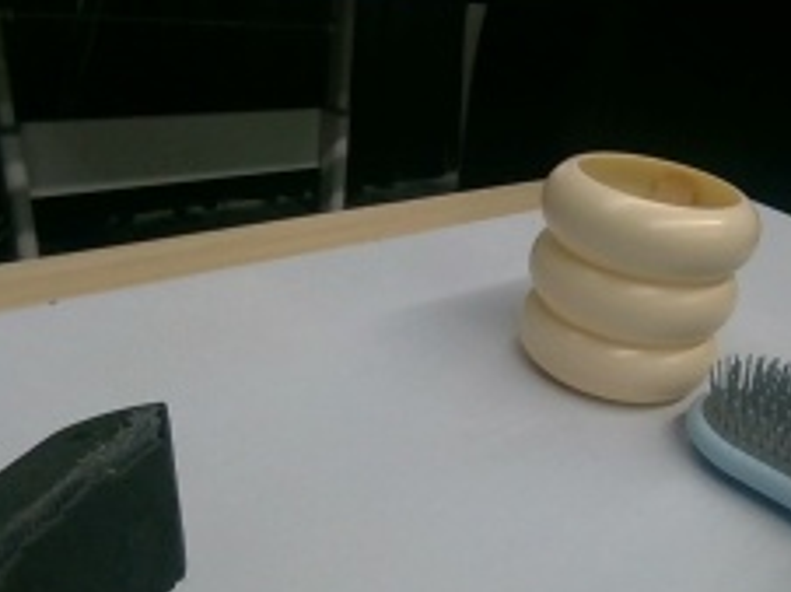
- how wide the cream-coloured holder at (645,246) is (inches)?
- Maybe 3.7 inches.
